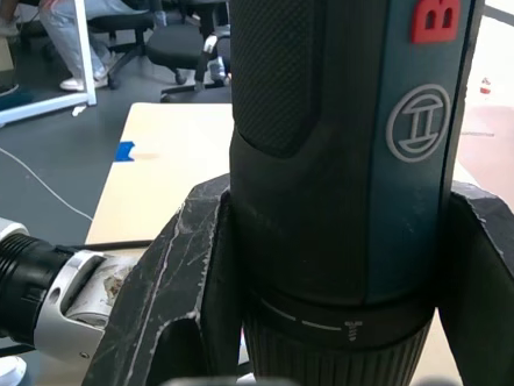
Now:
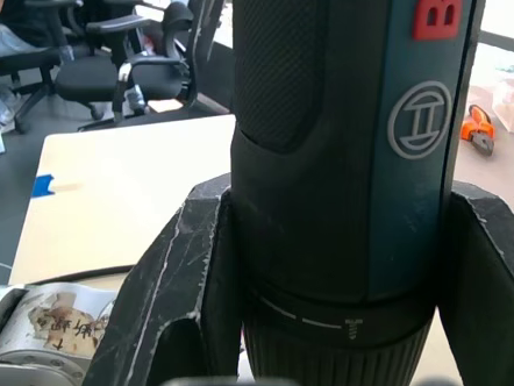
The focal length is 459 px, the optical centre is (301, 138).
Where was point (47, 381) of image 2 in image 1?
hidden
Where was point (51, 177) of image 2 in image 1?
[133, 144]
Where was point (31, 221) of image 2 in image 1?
[112, 184]
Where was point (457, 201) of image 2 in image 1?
on the gripper
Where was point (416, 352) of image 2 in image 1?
on the gripper
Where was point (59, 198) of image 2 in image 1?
[138, 165]
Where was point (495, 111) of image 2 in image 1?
out of view
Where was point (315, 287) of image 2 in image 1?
on the gripper
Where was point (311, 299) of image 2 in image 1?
on the gripper
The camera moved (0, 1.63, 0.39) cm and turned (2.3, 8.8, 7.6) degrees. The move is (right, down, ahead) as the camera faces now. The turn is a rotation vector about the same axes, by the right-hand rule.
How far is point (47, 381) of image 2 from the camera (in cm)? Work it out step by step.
In image 1: hidden, so can't triangulate
Depth by eye ≈ 21.0 cm
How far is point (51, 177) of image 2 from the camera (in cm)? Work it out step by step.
In image 1: (133, 144)
Lens distortion: small
With the camera's turn undone = (133, 144) rotated by (-2.3, -8.8, -7.6) degrees = (51, 192)
Disparity in y = 192 − 177 = 15 px
Pixels from centre = 192 − 138 = 54 px
Depth = (focal length × move down − pixels from centre × move ahead) / disparity = (459 × 1.63 − 54 × 0.39) / 15 = (748.17 − 21.06) / 15 = 727.11 / 15 = 48.5 cm
